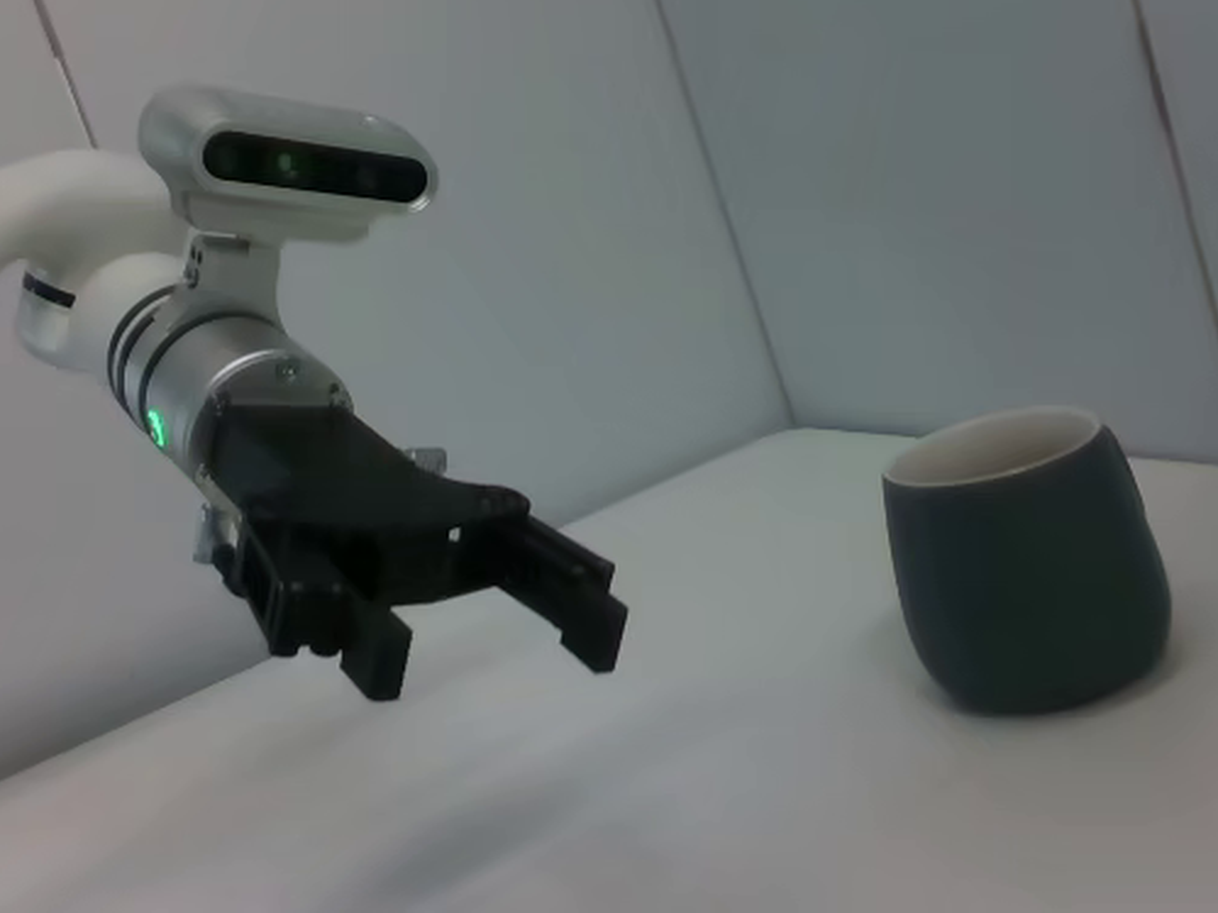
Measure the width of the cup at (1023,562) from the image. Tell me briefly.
The true width of the cup at (1023,562) is 9.0 cm.
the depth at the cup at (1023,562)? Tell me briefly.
In camera coordinates, the cup at (1023,562) has a depth of 50.3 cm.
